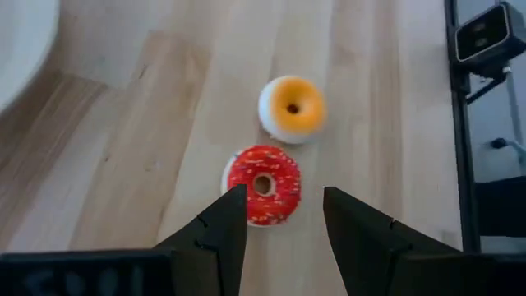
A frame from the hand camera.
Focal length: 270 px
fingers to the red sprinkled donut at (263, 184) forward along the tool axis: 5.5 cm
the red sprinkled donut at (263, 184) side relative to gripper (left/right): left
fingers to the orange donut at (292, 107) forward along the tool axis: 9.1 cm
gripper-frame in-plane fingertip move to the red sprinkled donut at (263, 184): left by 1.2 cm and down by 2.3 cm
